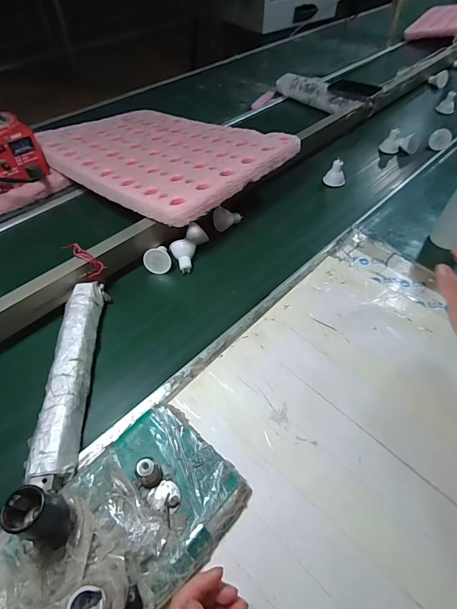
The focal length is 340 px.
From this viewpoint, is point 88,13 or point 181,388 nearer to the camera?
point 181,388

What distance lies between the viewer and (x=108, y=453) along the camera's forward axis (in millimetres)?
397

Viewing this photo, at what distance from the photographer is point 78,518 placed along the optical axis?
1.117 feet

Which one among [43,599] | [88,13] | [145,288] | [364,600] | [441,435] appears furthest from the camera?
[88,13]

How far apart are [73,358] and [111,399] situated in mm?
77

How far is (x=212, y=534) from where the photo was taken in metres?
0.354

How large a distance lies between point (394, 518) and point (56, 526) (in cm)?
35.0

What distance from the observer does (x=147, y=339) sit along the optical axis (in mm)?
531

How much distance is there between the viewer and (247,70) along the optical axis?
1303 mm

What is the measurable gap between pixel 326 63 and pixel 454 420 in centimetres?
149.0

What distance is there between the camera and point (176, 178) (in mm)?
630

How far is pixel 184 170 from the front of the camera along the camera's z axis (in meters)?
0.658

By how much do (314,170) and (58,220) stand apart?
26.25 inches

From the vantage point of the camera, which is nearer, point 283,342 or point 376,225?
point 283,342

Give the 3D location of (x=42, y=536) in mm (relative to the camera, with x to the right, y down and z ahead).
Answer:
(-174, 217, 315)

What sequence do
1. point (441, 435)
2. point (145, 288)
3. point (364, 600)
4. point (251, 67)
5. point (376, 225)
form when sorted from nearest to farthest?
1. point (364, 600)
2. point (441, 435)
3. point (145, 288)
4. point (376, 225)
5. point (251, 67)

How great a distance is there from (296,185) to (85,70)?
2078mm

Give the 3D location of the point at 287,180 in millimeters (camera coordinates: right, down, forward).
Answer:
(142, -296, 812)

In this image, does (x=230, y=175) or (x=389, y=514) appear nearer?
(x=389, y=514)

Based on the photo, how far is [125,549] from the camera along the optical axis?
32.8 centimetres

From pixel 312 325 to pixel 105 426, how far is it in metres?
0.336

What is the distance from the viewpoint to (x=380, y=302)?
56.9 centimetres

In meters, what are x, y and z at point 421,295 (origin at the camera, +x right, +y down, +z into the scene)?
(0.326, -0.015, 0.575)
